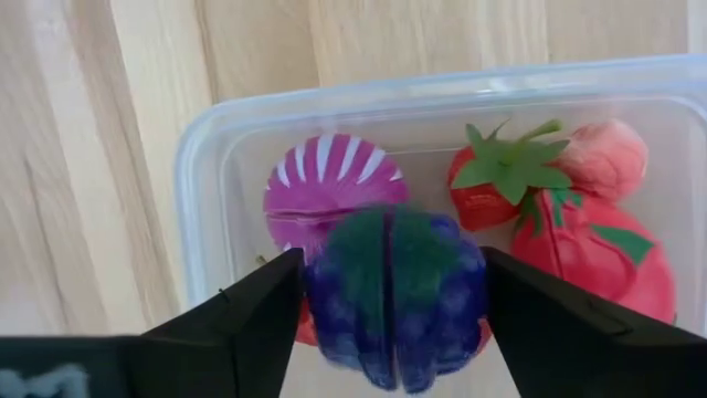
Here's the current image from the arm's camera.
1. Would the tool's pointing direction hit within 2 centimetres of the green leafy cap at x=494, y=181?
no
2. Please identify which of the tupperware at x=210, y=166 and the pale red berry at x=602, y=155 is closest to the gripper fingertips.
the pale red berry
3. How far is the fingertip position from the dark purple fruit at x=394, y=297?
approx. 2.6 centimetres
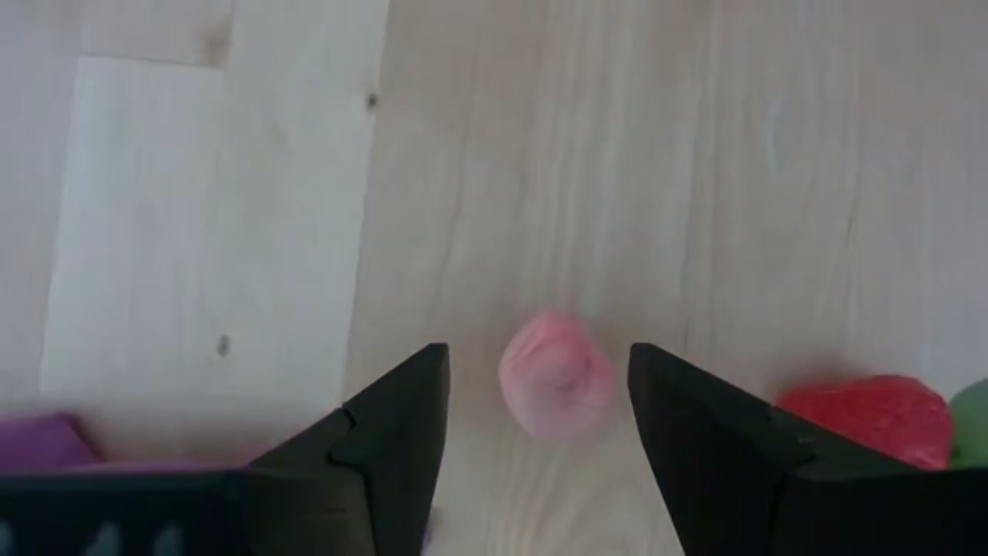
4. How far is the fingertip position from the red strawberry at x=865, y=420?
approx. 8.1 centimetres
